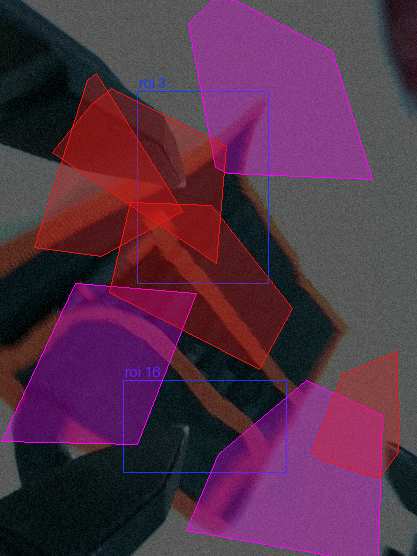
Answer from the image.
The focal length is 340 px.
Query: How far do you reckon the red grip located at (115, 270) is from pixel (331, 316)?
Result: The straight-line distance between the red grip located at (115, 270) and pixel (331, 316) is 17.9 cm.
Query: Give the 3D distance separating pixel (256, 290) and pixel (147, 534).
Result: The distance of pixel (256, 290) from pixel (147, 534) is about 16.7 cm.
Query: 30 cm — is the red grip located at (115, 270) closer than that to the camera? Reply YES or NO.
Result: YES
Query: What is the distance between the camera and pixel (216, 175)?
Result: The z-distance from the camera to pixel (216, 175) is 20.0 cm.
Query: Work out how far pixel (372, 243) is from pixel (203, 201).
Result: The 3D distance between pixel (372, 243) and pixel (203, 201) comes to 19.3 cm.
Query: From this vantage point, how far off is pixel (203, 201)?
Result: Relative to the camera, pixel (203, 201) sits at a depth of 19.6 cm.
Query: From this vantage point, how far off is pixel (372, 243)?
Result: The camera sees pixel (372, 243) at a depth of 31.3 cm.
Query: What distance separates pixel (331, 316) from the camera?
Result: The distance between the lens and pixel (331, 316) is 27.0 cm.
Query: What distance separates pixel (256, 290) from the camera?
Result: The depth of pixel (256, 290) is 22.0 cm.
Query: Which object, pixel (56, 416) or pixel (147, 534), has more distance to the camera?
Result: Depth comparison of pixel (56, 416) and pixel (147, 534): the farther is pixel (56, 416).
